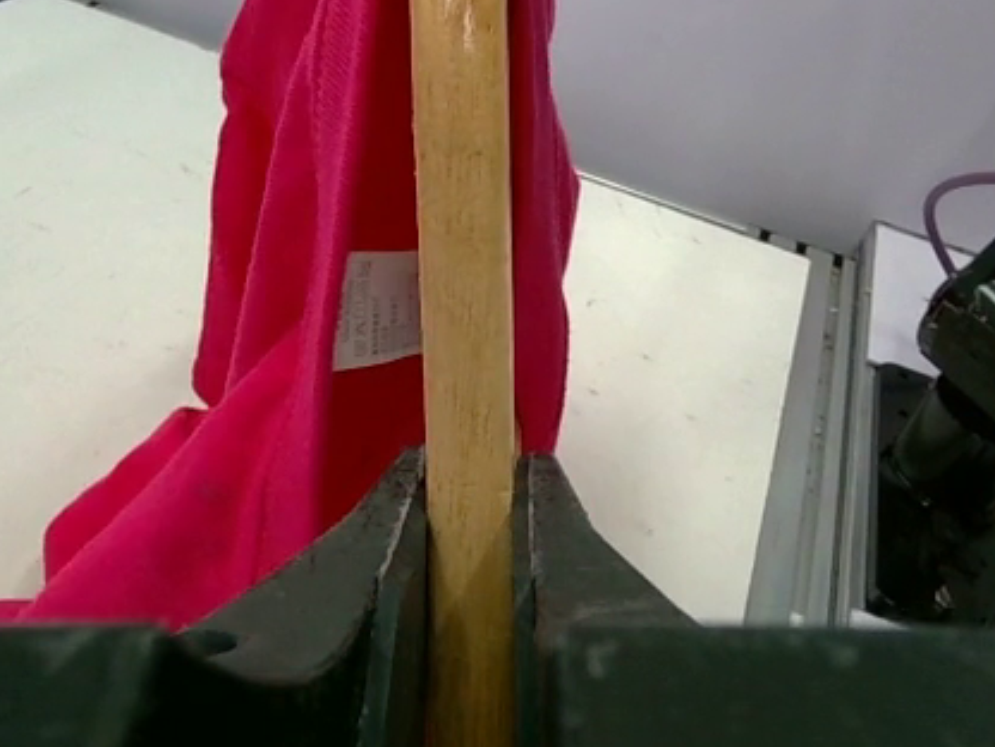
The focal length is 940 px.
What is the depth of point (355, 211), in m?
0.147
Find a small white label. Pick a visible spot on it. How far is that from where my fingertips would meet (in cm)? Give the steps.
Where the fingertips would meet: at (481, 473), depth ~ 14.9 cm
Small white label: at (381, 300), depth ~ 15.6 cm
Forward = object depth - fingertip depth = 15.6 - 14.9 = 0.7 cm
Right of the fingertips ~ -1.7 cm
Down from the fingertips ~ -2.8 cm
Straight-line distance = sqrt(forward**2 + right**2 + down**2) = sqrt(0.7**2 + (-1.7)**2 + (-2.8)**2) = 3.3 cm
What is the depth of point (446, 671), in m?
0.112
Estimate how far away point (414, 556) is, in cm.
10.6
